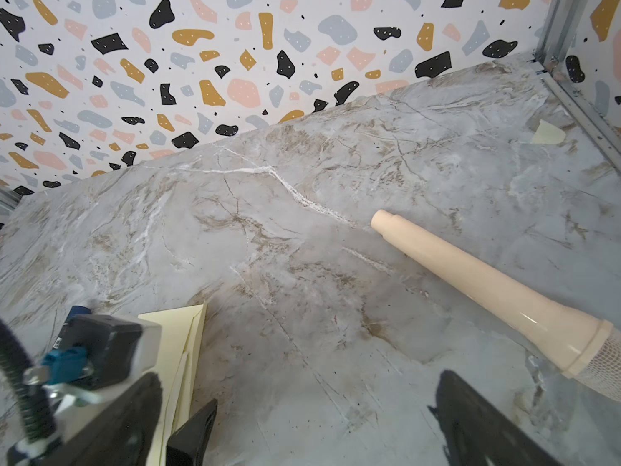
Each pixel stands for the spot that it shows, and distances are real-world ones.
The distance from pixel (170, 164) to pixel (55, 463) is five hundred eighty-eight millimetres.
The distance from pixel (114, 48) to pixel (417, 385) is six hundred twenty-three millimetres.
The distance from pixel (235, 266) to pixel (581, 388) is three hundred fifty-nine millimetres.
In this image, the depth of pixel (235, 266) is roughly three hundred eighty-eight millimetres.
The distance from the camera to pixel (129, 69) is four hundred seventy-seven millimetres.
